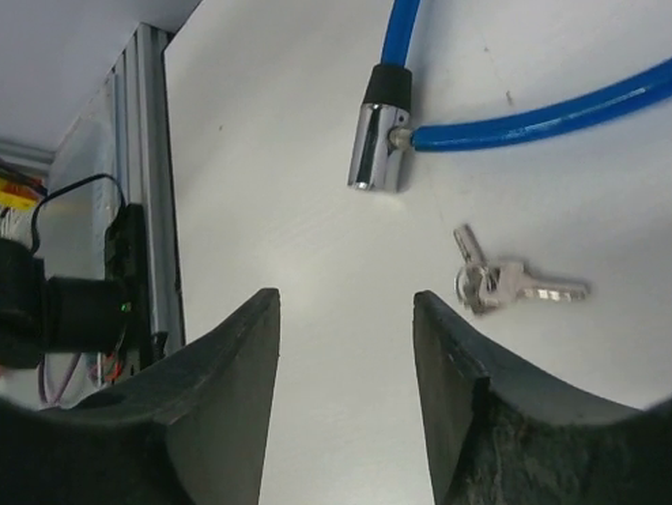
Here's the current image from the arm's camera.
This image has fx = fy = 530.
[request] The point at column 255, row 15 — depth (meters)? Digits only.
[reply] 0.381
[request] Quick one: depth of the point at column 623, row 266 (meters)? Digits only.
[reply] 0.179
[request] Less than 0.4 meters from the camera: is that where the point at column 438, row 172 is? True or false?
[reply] true
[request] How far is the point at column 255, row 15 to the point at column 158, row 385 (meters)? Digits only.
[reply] 0.357
